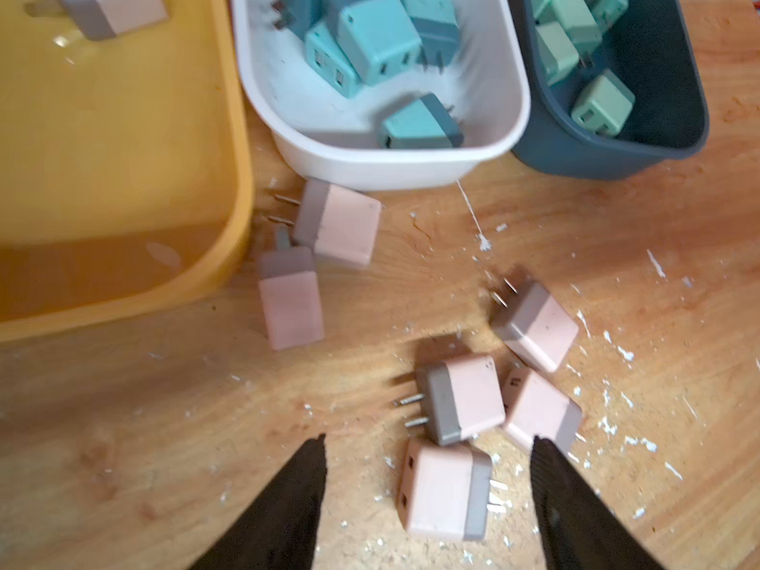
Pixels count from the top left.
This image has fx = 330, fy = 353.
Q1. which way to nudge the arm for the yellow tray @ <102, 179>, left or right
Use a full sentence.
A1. With respect to the fingers, the yellow tray @ <102, 179> is located on the left.

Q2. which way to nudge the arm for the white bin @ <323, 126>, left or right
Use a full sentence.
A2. With respect to the fingers, the white bin @ <323, 126> is located on the left.

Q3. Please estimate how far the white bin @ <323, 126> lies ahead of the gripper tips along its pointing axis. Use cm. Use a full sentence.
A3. Only counting the approach direction, the white bin @ <323, 126> is forward of the fingertip plane by 17.8 cm.

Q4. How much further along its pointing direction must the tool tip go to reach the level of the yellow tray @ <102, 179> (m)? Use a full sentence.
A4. The remaining forward travel before the fingers are even with the yellow tray @ <102, 179> is 0.116 m.

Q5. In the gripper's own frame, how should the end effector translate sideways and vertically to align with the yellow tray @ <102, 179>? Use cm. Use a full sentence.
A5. To center the yellow tray @ <102, 179> on the tool axis, the gripper moves 17.4 cm left and 4.8 cm up.

